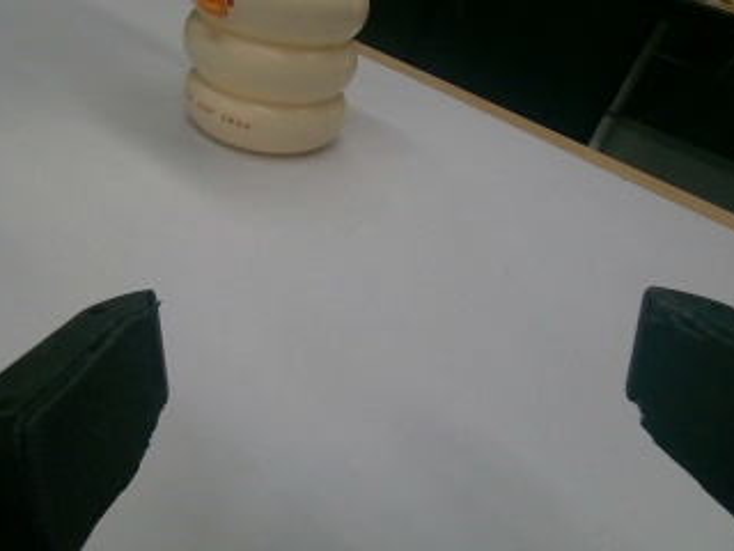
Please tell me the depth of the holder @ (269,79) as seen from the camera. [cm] 27.1
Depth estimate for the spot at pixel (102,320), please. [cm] 7.7
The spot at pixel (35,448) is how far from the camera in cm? 5.7
